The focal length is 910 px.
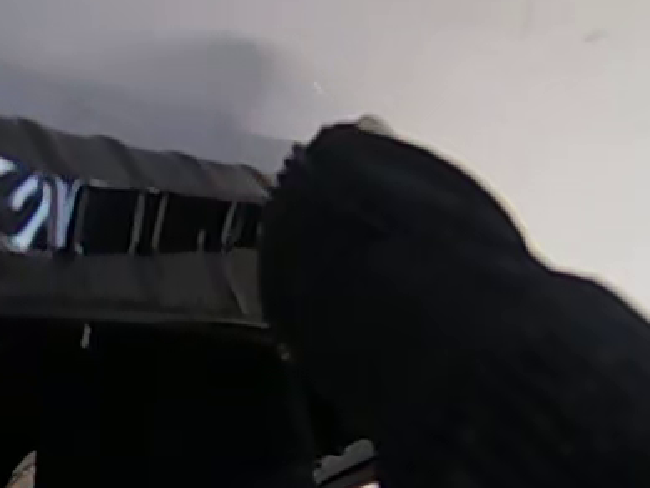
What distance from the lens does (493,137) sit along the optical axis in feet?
0.562

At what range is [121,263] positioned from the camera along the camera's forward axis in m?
0.104

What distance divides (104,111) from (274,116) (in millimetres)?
27

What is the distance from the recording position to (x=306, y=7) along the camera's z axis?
0.412 feet

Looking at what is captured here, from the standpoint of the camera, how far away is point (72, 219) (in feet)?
0.330

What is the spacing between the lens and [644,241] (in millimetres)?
240

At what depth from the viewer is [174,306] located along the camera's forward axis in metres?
0.105

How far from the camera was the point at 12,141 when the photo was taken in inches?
4.04

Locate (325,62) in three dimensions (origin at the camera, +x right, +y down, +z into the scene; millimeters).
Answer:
(-1, -25, 137)

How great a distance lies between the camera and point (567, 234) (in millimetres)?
219

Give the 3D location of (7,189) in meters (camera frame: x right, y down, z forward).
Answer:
(-0.034, -0.006, 0.096)

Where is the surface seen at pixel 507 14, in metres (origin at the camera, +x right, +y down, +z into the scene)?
(0.025, -0.032, 0.144)

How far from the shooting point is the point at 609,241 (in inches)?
9.14

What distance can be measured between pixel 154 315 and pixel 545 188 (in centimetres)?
11.4
